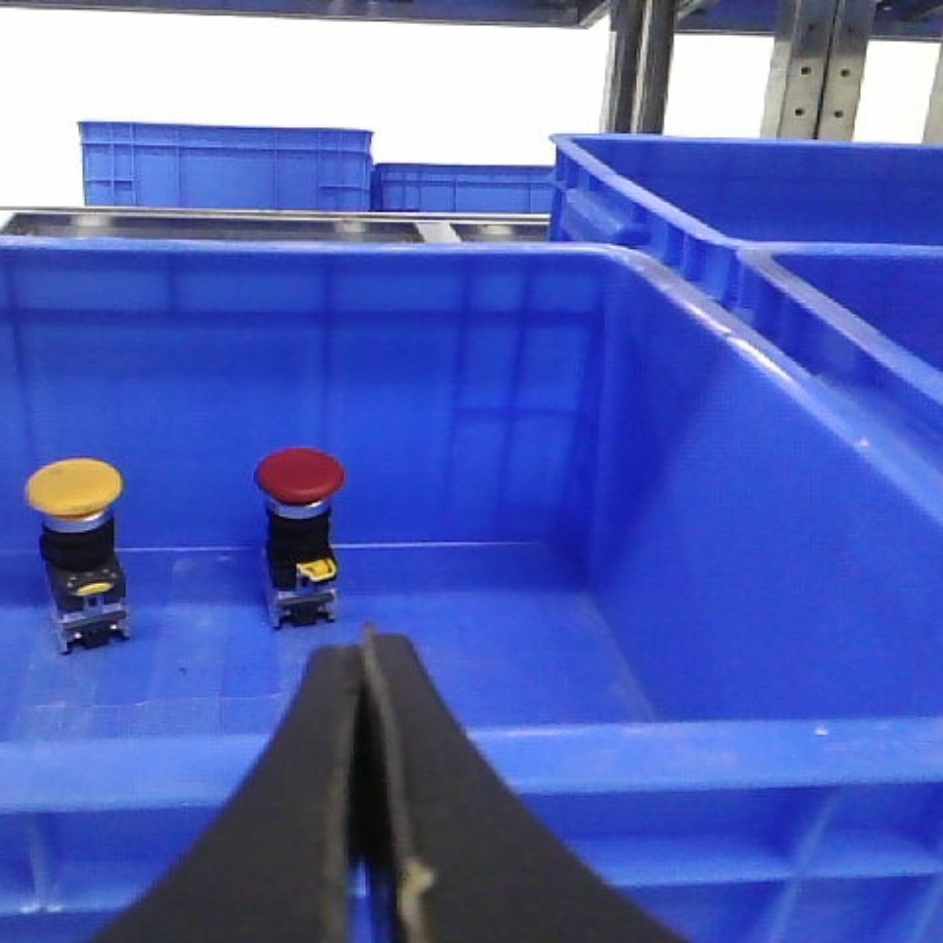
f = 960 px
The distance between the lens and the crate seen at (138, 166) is 1143 millimeters.
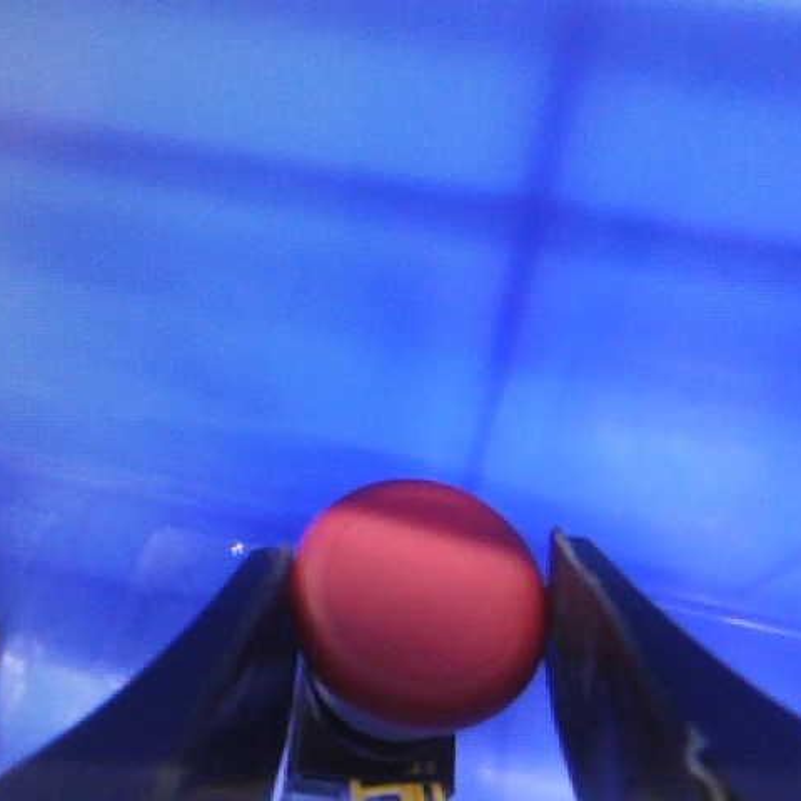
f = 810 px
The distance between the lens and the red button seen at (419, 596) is 110 millimeters.
